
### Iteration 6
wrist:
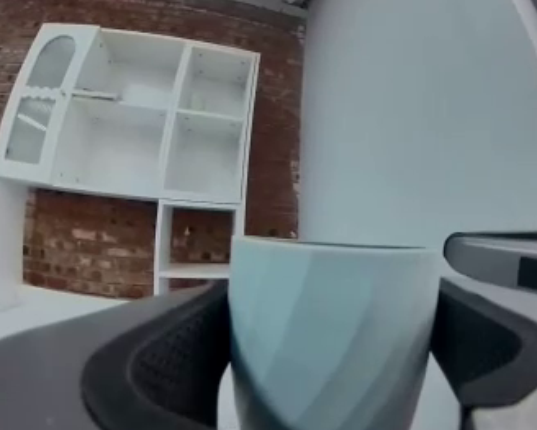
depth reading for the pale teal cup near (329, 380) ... 0.061 meters

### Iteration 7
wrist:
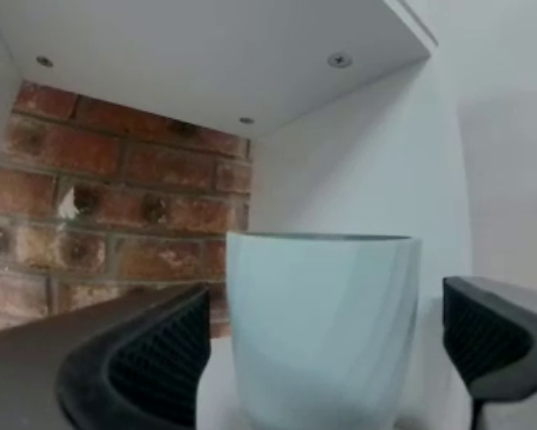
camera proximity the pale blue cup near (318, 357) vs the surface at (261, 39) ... The pale blue cup near (318, 357)
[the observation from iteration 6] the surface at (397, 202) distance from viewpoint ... 0.540 meters
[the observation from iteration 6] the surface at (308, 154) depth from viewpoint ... 1.152 meters
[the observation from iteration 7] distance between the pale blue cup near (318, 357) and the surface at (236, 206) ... 0.305 meters
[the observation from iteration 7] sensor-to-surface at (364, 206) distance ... 0.151 meters
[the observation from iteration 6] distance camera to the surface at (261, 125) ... 1.248 meters
